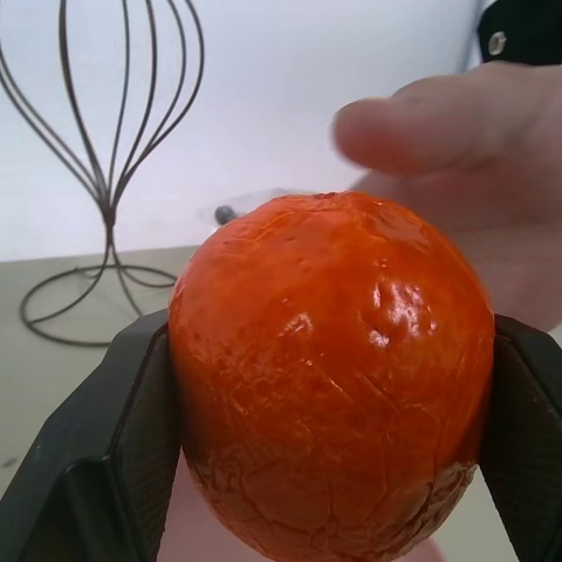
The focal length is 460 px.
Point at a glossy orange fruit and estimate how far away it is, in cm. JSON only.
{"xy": [331, 324], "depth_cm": 6.7}
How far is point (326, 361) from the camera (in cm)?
6.6
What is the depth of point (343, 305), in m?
0.067
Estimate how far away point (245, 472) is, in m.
0.073
